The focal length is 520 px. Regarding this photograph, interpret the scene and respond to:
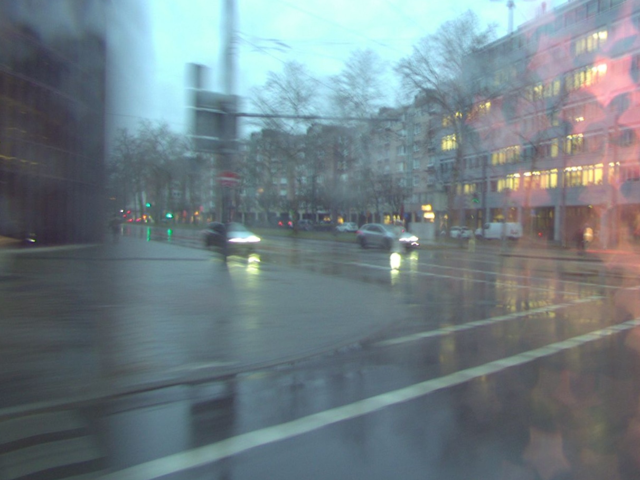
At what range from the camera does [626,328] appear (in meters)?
7.93

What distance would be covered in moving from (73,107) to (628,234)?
50.2 meters

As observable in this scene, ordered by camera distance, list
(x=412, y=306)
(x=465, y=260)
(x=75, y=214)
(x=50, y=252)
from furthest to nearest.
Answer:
(x=75, y=214), (x=465, y=260), (x=50, y=252), (x=412, y=306)

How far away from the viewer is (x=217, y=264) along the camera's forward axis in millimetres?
18247

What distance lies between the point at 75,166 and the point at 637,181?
146 feet

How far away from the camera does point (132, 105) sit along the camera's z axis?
5.79 m

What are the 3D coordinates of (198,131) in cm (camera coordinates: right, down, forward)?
(-460, -400, 2041)

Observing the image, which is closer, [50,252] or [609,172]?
[50,252]

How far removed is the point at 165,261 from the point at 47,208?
6030 mm

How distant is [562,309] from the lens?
32.2ft

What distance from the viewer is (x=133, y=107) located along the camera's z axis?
576 centimetres

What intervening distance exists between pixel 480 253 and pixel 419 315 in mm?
18038

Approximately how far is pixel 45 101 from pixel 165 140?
5911cm

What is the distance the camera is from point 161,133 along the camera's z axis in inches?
3012

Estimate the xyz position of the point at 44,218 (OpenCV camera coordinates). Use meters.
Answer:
(-10.27, -0.79, 20.54)

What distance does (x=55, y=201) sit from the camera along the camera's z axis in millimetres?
21273

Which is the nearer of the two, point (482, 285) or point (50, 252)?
point (482, 285)

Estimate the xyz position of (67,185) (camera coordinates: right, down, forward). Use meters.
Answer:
(-10.25, -2.17, 22.32)

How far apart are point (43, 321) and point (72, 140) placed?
16435 millimetres

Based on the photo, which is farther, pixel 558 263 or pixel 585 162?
pixel 585 162

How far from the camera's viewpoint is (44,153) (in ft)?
67.0

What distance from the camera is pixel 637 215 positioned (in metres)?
47.7

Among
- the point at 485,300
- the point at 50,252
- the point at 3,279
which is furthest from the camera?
the point at 50,252
